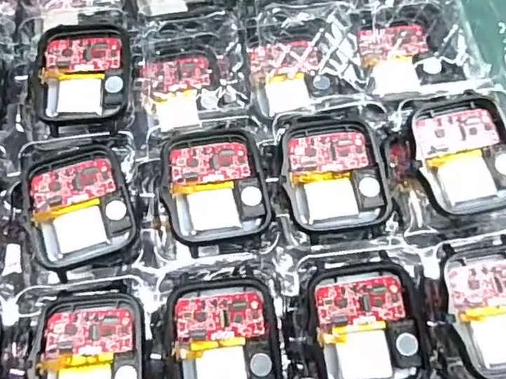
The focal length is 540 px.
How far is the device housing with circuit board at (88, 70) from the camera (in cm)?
21.9
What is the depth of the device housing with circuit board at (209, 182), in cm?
20.3
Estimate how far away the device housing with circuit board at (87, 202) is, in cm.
20.2
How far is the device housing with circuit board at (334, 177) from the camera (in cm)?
20.7
